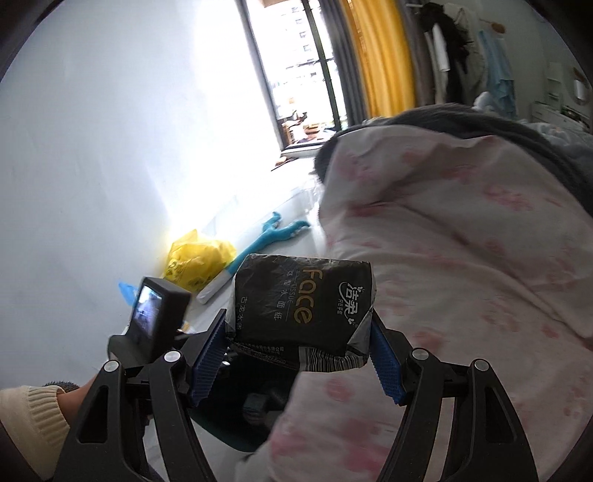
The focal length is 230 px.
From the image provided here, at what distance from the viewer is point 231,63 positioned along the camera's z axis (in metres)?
1.320

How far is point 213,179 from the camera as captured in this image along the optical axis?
131.1 centimetres

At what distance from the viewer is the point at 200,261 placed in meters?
0.922

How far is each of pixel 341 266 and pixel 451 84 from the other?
72.28 inches

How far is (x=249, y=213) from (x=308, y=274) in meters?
1.385

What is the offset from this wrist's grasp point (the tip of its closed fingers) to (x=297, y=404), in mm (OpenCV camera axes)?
(0, 101, 39)

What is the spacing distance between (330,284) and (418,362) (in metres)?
0.058

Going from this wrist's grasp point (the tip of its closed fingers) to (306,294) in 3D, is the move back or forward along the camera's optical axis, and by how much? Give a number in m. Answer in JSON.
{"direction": "back", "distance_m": 0.020}

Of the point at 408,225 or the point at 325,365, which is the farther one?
the point at 408,225

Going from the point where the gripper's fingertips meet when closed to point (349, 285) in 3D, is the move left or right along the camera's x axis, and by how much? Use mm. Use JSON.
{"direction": "right", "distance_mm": 26}

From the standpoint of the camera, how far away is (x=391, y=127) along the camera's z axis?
25.1 centimetres

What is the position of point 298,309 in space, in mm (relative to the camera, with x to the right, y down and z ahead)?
(1, 28, 105)

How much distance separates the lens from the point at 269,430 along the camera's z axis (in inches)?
17.47

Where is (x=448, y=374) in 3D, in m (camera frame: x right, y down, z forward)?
(0.058, 0.047, 0.062)

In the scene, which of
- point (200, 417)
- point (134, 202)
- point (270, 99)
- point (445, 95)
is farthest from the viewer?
point (270, 99)

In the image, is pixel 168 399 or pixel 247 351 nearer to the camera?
pixel 168 399

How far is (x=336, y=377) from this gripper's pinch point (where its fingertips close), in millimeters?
89

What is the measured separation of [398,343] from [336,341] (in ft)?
0.091

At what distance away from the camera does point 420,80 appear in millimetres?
1190

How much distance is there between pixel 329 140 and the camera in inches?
13.98

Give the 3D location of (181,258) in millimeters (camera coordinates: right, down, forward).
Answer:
(-515, 39, 931)

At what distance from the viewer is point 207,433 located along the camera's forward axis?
26.6 centimetres

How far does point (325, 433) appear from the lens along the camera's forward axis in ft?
0.431

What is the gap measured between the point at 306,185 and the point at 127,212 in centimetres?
116.2

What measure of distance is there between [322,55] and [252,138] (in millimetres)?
1076

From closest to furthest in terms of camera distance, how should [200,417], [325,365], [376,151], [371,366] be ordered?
[325,365] → [371,366] → [376,151] → [200,417]

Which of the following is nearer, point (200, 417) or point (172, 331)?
point (172, 331)
